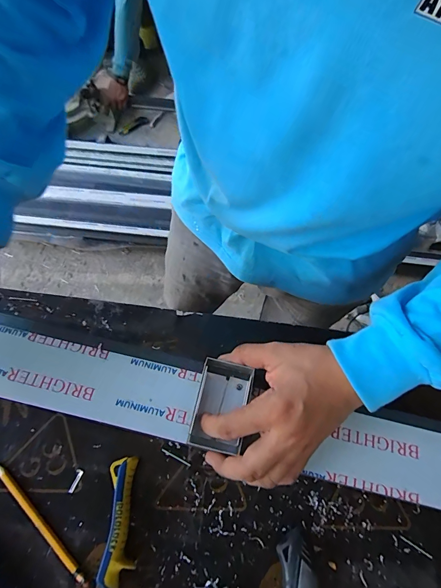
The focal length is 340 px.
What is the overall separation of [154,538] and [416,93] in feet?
1.341

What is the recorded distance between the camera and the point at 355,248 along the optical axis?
33.6 cm

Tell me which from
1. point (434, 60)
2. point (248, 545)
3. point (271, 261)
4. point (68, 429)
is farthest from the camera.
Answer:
point (271, 261)

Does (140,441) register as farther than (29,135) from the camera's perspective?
Yes

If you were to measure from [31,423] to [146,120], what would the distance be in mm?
1538

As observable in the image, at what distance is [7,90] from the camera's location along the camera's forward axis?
26.9 centimetres

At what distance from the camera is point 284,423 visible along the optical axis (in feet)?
0.839

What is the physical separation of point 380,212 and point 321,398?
15.2 centimetres

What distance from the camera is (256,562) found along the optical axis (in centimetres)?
32.3

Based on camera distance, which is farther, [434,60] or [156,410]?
[156,410]

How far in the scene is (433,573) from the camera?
0.324m

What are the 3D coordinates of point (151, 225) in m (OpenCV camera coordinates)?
(-0.252, -0.251, 1.255)

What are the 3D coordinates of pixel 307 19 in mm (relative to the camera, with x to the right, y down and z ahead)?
(47, -146, 183)

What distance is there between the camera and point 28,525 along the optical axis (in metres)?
0.328

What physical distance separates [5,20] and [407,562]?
1.887 ft

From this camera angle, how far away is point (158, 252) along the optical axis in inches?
52.72

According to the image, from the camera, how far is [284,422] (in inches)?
10.08

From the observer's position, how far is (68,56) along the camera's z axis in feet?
0.978

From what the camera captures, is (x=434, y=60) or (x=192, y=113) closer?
(x=434, y=60)

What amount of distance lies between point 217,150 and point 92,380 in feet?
0.784

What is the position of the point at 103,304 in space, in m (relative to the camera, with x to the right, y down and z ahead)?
(-0.146, 0.013, 0.429)

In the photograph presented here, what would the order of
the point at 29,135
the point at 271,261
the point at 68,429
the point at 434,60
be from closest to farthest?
the point at 434,60 → the point at 29,135 → the point at 68,429 → the point at 271,261

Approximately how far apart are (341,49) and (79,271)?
1266 millimetres
